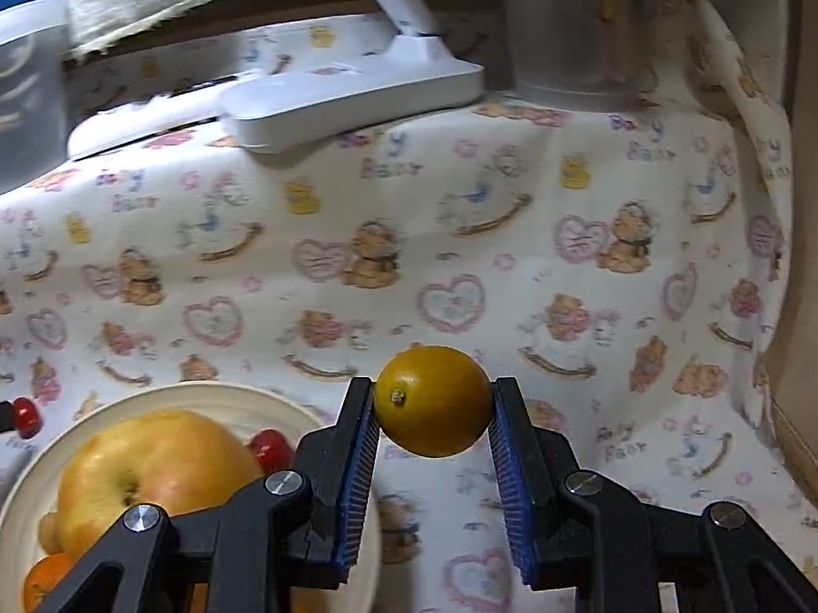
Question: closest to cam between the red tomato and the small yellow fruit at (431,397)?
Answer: the small yellow fruit

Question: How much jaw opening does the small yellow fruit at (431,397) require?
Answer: 0.027 m

